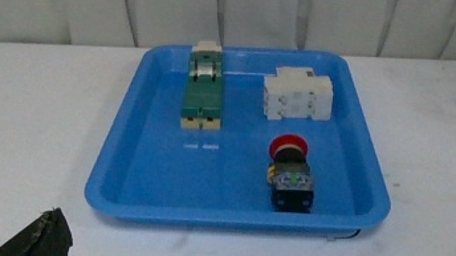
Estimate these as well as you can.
Looking at the image, how far left or right of the fingertips is the button at [290, 173]?
[A] right by 0.050 m
[B] left by 0.050 m
[A]
Project the fingertip-to-button at [290, 173] vector onto the approach axis: how long is it?
[A] 0.107 m
[B] 0.180 m
[C] 0.302 m
[C]
